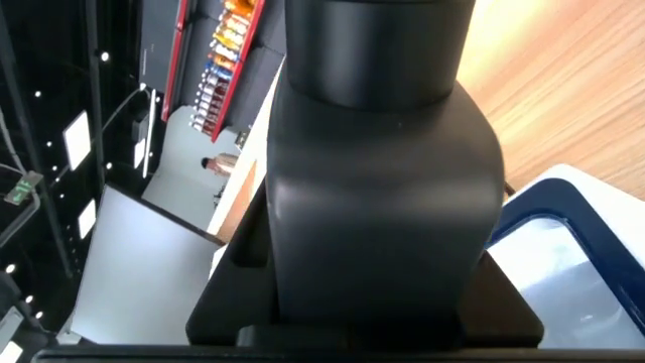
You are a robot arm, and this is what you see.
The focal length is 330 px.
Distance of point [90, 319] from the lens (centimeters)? about 78.0 cm
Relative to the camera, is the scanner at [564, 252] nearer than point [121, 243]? yes
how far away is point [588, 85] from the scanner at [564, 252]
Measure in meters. about 0.156 m
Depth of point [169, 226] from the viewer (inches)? about 26.7 in
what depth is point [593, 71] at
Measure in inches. about 8.7 in
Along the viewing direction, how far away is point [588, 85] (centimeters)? about 22.2 cm
